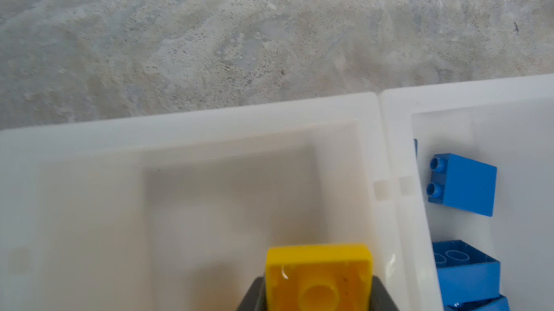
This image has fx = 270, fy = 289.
Distance from the fingertips to the yellow brick at pixel (317, 306): 16 millimetres.
